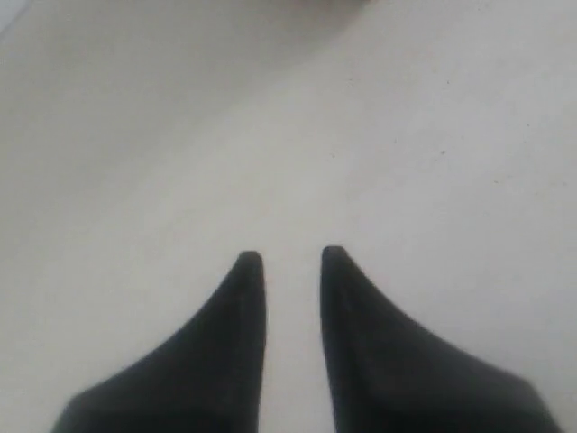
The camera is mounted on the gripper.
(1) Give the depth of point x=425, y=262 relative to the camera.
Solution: Approximately 13.9 inches.
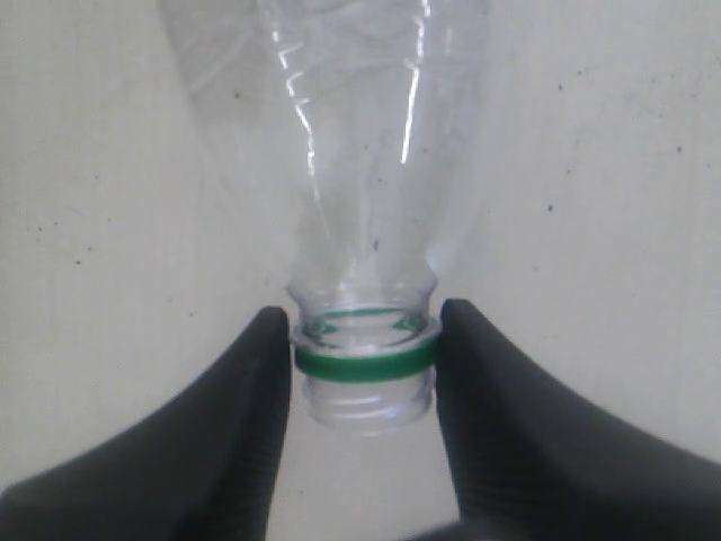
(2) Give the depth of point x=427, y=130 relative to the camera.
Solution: Approximately 5.1 inches.
